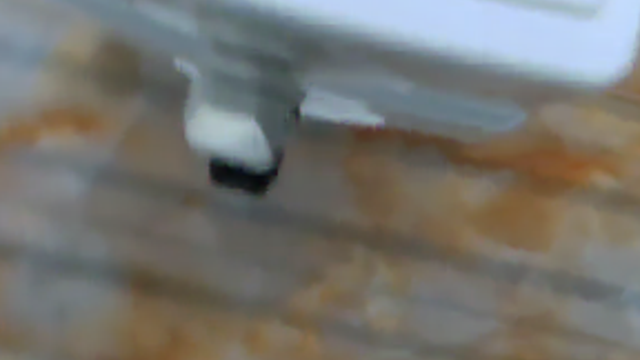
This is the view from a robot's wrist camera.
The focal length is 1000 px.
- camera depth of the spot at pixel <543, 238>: 42.6 cm
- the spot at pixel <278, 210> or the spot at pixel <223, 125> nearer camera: the spot at pixel <223, 125>
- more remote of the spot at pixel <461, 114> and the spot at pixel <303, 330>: the spot at pixel <303, 330>
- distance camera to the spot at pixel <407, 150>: 42.6 cm
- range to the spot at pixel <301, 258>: 42.5 cm
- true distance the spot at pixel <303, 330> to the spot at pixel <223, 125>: 18.8 cm
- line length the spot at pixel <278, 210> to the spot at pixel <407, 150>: 6.0 cm
